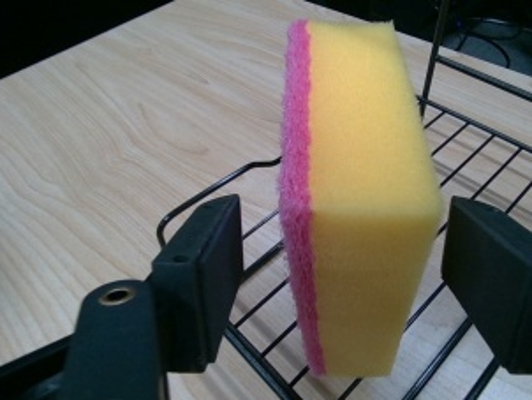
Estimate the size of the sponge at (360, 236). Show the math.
Physical span ≈ 11.6 cm
Edge pixels: (360, 23), (360, 376)
Span in the image = 376 − 23 = 353 px
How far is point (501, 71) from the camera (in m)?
0.337
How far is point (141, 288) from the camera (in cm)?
6.9
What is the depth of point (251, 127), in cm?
30.9
